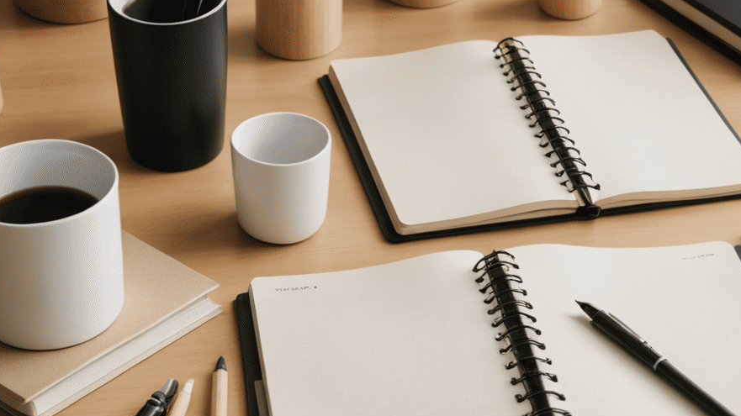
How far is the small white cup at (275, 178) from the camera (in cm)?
99.8
